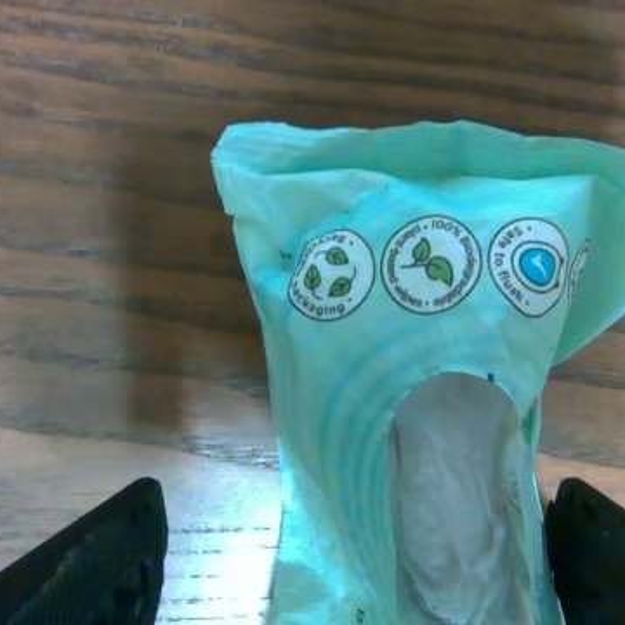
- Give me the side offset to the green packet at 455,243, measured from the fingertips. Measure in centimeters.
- right: 1.6cm
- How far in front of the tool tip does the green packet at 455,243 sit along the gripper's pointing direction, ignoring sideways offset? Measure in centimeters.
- ~0.6cm
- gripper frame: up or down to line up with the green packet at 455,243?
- up
